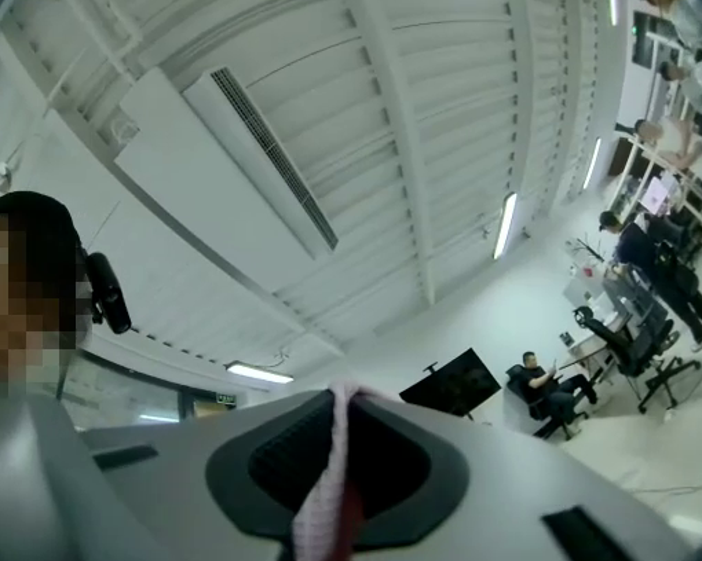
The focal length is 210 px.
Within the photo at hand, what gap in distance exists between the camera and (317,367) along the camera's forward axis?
3.666 meters

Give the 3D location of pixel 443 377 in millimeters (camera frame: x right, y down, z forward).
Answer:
(1259, 1306, 2527)

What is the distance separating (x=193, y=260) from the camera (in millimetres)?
1484

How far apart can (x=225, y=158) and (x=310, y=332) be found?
7.155 ft

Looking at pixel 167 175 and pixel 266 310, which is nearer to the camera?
pixel 167 175

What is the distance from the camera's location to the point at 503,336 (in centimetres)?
284.3

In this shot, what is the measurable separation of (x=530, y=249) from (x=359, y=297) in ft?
11.574

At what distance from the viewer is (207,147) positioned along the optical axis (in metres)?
0.832

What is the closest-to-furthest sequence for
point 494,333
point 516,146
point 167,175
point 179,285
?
point 167,175 < point 179,285 < point 516,146 < point 494,333

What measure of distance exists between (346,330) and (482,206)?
2753 millimetres

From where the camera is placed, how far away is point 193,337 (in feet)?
6.900

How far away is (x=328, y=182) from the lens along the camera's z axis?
5.057ft

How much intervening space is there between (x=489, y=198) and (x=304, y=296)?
2779 millimetres

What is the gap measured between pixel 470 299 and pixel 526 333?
1.100 m

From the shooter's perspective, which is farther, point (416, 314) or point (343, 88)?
point (416, 314)

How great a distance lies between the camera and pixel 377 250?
2318 mm

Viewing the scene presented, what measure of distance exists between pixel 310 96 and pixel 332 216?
94.7 centimetres

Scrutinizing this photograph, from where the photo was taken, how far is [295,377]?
12.115 feet

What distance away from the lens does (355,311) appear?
3020 millimetres

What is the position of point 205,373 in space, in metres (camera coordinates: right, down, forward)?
(-2.023, 1.304, 2.389)

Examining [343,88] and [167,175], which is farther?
[343,88]

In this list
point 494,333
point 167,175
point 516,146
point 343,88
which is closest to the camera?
point 167,175

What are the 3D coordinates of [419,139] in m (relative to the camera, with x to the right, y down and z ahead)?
(0.520, -1.066, 1.359)
